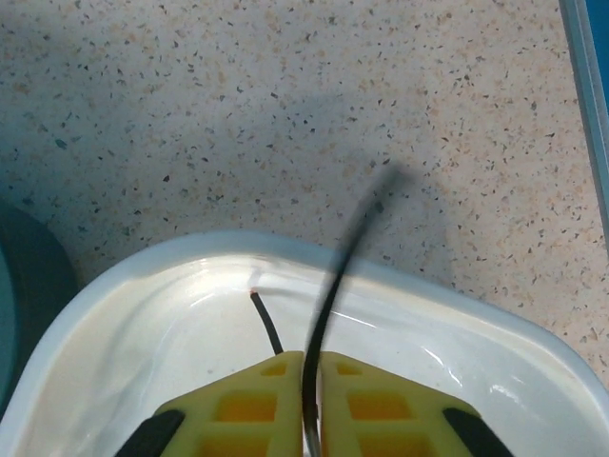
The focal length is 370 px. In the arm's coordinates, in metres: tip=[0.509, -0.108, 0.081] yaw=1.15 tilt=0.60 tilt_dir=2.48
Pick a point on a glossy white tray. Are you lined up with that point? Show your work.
Glossy white tray: pixel (166, 324)
Going straight down, the gripper lands at: (287, 335)
Error right in the image ≈ -0.047 m
Error up in the image ≈ 0.005 m
Image right, in the arm's axes = (cos(yaw), sin(yaw)) = (cos(1.15), sin(1.15)) = (0.408, 0.913)
Image up, in the arm's axes = (-sin(yaw), cos(yaw)) = (-0.913, 0.408)
Move = error right × image right + error up × image up = -0.047 × (0.408, 0.913) + 0.005 × (-0.913, 0.408) = (-0.024, -0.041) m
Goal = tip + move = (0.509, -0.108) + (-0.024, -0.041) = (0.485, -0.149) m
Length of the move = √((-0.024)² + (-0.041)²) = 0.048 m
Lined up (within 0.02 m)? 0.048 ≥ 0.02, so no
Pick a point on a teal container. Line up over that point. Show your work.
Teal container: pixel (39, 286)
Going straight down, the gripper lands at: (287, 335)
Error right in the image ≈ -0.071 m
Error up in the image ≈ 0.022 m
Image right, in the arm's axes = (cos(yaw), sin(yaw)) = (cos(1.15), sin(1.15)) = (0.408, 0.913)
Image up, in the arm's axes = (-sin(yaw), cos(yaw)) = (-0.913, 0.408)
Move = error right × image right + error up × image up = -0.071 × (0.408, 0.913) + 0.022 × (-0.913, 0.408) = (-0.049, -0.056) m
Goal = tip + move = (0.509, -0.108) + (-0.049, -0.056) = (0.460, -0.164) m
Length of the move = √((-0.049)² + (-0.056)²) = 0.074 m
Lined up before moving (within 0.02 m)? 0.074 ≥ 0.02, so no
